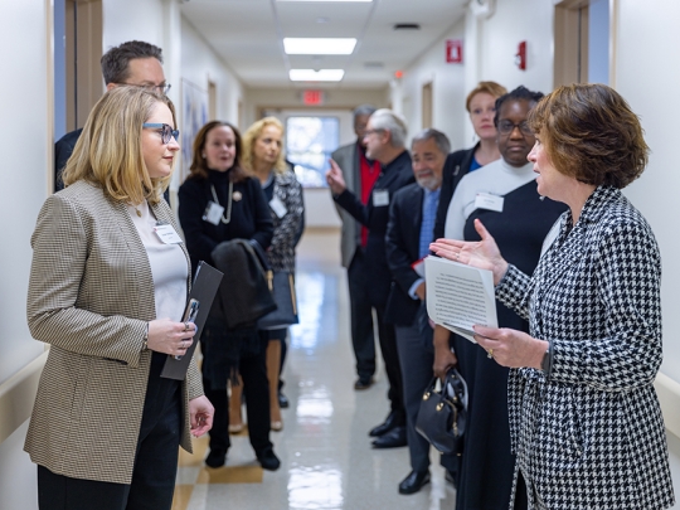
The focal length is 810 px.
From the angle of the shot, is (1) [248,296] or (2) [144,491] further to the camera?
(1) [248,296]

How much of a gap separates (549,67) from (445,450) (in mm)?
2508

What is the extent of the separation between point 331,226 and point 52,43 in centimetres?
1634

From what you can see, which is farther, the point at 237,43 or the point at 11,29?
the point at 237,43

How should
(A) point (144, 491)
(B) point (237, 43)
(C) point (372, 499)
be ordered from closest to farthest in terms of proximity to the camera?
(A) point (144, 491)
(C) point (372, 499)
(B) point (237, 43)

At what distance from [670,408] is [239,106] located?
42.2 feet

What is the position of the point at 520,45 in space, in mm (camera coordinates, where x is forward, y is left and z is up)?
(5090, -1135, 1312)

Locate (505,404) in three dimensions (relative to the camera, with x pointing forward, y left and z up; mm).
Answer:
(2563, -523, -474)

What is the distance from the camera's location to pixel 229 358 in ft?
12.8

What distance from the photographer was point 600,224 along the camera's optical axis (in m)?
1.66

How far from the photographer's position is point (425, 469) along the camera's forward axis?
12.3 feet

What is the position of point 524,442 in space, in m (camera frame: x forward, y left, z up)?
(1.86, -0.42, -0.43)

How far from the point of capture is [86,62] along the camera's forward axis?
3930mm

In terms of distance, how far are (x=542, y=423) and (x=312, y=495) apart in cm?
214

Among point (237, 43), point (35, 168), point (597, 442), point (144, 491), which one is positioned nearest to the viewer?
point (597, 442)

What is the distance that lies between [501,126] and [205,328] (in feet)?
6.23

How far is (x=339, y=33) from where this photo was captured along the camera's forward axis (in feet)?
28.0

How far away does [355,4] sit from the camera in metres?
6.82

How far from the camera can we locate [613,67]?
3.10 metres

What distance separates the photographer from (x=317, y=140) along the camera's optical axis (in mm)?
18663

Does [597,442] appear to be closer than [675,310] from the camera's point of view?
Yes

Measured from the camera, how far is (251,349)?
3956 mm

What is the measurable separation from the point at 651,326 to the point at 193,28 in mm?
7035
